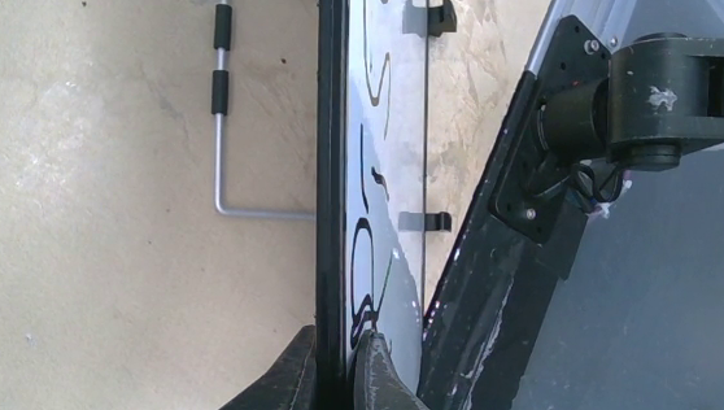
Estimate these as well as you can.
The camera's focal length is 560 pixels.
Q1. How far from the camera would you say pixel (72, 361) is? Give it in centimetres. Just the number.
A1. 30.3

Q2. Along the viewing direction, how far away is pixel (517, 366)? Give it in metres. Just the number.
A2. 0.463

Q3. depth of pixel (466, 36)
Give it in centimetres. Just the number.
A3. 45.5

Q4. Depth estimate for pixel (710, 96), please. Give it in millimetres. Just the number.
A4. 365

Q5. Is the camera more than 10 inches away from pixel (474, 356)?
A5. Yes

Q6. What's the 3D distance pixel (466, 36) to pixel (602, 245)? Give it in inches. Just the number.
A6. 9.3

